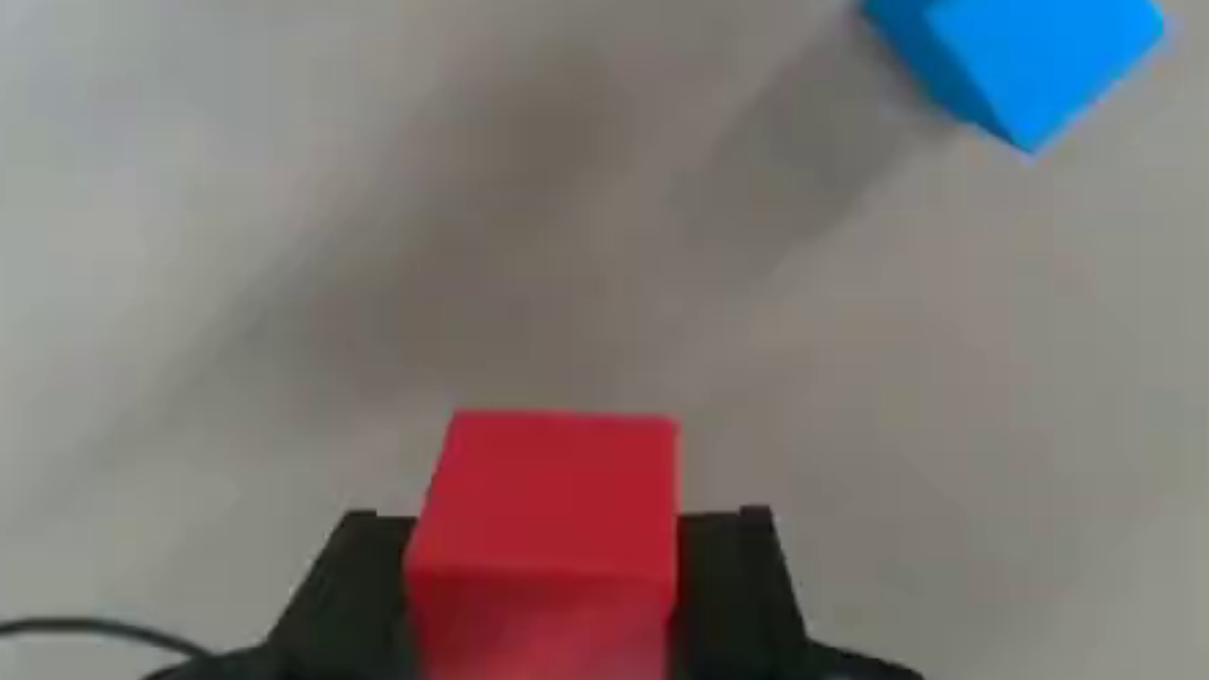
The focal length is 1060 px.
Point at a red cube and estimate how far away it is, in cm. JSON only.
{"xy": [544, 613], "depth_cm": 12.0}
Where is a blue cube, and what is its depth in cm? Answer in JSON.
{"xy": [1016, 12], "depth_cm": 18.9}
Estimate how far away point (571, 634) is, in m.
0.121
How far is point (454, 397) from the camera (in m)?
0.228
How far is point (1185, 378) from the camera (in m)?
0.263
